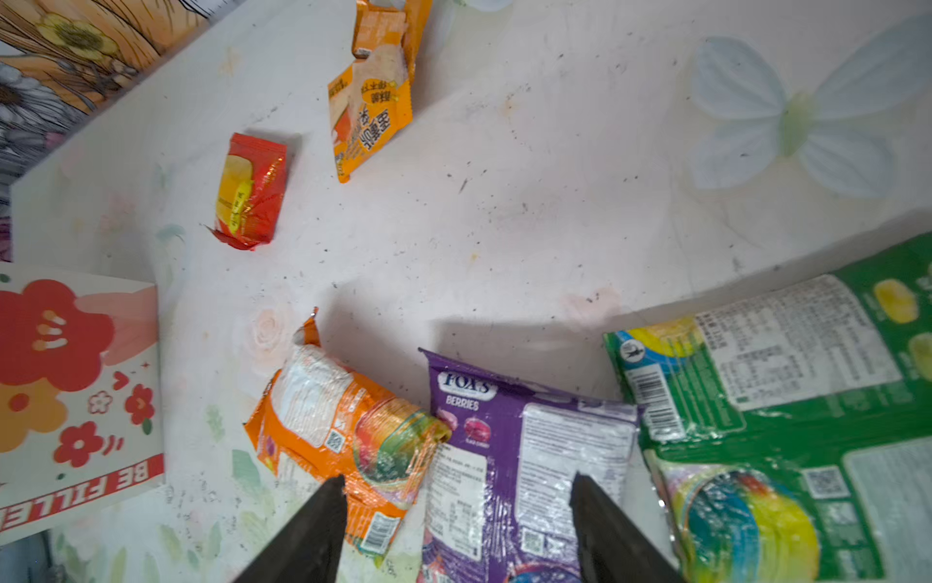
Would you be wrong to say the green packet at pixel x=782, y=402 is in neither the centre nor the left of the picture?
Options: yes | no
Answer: no
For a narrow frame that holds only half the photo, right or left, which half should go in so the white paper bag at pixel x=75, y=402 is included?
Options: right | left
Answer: left
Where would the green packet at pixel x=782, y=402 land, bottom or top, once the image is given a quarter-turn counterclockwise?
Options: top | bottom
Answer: top
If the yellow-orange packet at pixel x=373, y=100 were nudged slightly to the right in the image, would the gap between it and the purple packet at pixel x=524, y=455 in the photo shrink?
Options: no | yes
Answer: yes
